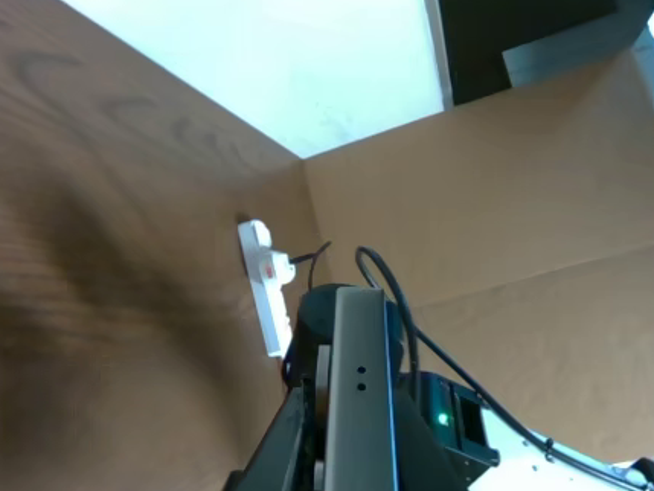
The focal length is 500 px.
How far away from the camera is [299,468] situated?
0.226 feet

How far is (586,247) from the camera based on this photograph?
38.11 inches

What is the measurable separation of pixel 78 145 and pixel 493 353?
2.790 ft

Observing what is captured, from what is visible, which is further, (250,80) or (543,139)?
(543,139)

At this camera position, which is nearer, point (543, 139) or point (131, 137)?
point (131, 137)

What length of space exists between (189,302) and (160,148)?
0.20m

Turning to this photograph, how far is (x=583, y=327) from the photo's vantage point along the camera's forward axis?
96.0 cm

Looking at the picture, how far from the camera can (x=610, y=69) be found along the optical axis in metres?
0.97

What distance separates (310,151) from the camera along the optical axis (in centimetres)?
118.3

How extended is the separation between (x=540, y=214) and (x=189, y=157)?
2.320 feet

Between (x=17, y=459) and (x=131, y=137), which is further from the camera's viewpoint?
(x=131, y=137)

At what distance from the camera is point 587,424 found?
3.089ft

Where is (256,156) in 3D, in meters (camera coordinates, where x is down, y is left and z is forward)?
(-0.168, 0.130, 0.942)

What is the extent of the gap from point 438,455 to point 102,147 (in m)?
0.53

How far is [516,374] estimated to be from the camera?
997mm

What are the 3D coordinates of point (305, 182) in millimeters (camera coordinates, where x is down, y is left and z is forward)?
(-153, 49, 1206)

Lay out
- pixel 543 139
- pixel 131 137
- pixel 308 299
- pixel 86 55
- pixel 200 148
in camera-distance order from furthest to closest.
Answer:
pixel 543 139, pixel 200 148, pixel 131 137, pixel 86 55, pixel 308 299

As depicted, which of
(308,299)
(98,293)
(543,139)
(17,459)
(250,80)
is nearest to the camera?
(308,299)

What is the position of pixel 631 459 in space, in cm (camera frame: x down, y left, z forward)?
(41.3, -58.7, 90.9)

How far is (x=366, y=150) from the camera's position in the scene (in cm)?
116.3

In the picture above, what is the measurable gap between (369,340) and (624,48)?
1149mm

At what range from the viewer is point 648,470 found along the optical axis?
16.32 inches

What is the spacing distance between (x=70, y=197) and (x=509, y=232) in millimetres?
836
